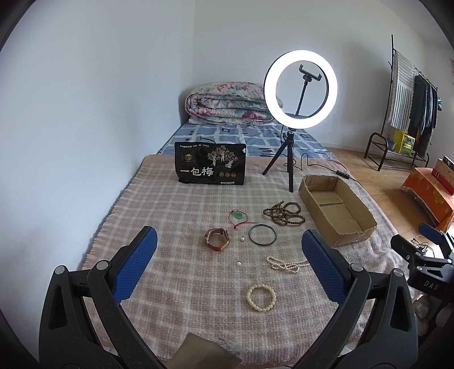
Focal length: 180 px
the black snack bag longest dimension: 234 mm
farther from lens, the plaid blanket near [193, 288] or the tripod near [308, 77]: the tripod
